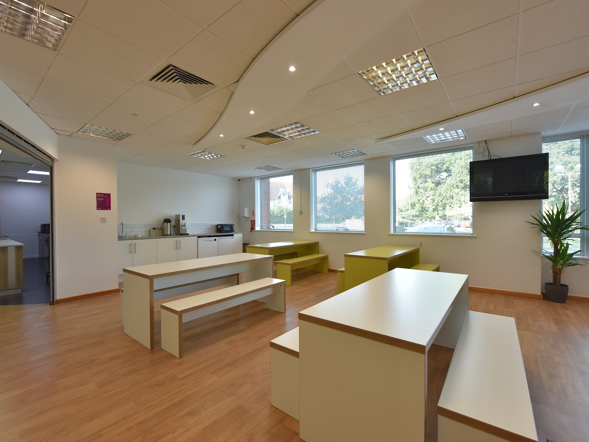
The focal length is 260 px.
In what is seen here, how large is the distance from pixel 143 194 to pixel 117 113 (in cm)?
361

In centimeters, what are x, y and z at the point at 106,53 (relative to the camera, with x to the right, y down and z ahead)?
(-161, -144, 231)

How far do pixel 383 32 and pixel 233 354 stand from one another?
315cm

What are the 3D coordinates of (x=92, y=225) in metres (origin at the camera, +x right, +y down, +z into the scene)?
(-3.64, 0.09, 4.86)

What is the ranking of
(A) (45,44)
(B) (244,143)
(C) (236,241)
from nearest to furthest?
(A) (45,44)
(B) (244,143)
(C) (236,241)

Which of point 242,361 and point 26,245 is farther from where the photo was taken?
point 26,245

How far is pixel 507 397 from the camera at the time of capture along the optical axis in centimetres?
125

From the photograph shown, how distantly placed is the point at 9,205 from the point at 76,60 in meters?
9.33

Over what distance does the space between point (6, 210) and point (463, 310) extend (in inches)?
483

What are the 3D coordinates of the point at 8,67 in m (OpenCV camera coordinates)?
(-2.66, -1.43, 2.53)

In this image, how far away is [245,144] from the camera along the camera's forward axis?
196 inches

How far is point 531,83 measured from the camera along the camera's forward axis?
2.66 m

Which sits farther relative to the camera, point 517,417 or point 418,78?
point 418,78

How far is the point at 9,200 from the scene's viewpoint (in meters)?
8.50

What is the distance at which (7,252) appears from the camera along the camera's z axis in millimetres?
4921

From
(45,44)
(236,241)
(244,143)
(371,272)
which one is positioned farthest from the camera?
(236,241)

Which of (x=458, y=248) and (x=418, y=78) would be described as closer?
(x=418, y=78)

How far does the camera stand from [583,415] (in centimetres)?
178

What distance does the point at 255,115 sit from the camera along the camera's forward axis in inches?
136

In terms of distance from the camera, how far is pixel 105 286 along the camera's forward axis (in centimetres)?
501

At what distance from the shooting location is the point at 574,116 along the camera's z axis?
3.58m

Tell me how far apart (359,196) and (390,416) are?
5.66 m

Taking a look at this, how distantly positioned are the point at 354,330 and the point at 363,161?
18.4ft
